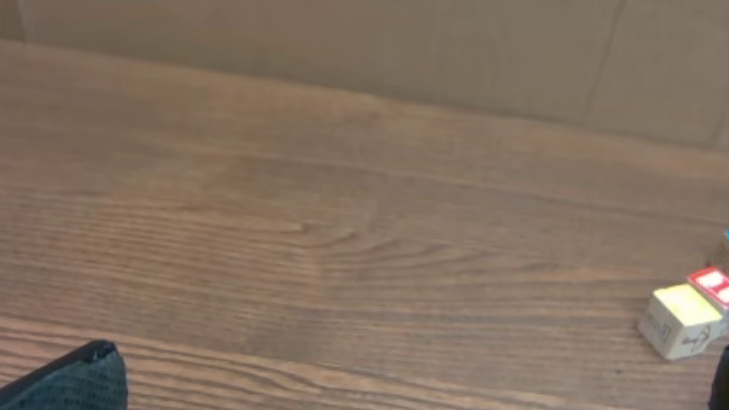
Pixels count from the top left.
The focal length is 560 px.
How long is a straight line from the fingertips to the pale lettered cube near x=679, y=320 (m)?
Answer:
0.278 m
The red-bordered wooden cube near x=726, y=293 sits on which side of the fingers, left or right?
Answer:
Right
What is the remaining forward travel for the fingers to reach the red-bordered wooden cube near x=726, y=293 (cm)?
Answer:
20.9 cm
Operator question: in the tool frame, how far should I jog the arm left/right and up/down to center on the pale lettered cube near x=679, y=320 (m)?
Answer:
Right 0.154 m, down 0.145 m
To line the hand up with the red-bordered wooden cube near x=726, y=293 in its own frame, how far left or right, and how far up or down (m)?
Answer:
Right 0.196 m, down 0.147 m
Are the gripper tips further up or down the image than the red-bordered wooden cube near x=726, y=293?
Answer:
Down
